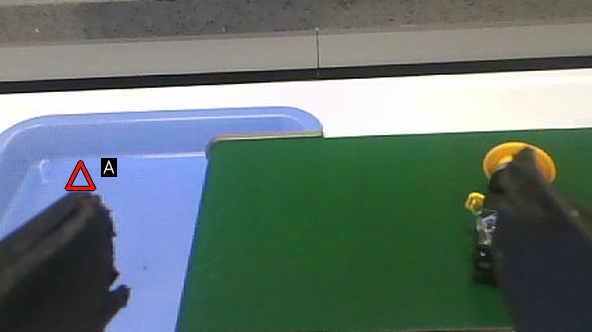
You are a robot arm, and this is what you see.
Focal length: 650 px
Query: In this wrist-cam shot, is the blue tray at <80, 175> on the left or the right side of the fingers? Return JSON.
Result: {"estimate": "left"}
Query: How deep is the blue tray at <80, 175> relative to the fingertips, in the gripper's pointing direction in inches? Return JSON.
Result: {"estimate_in": 14.2}
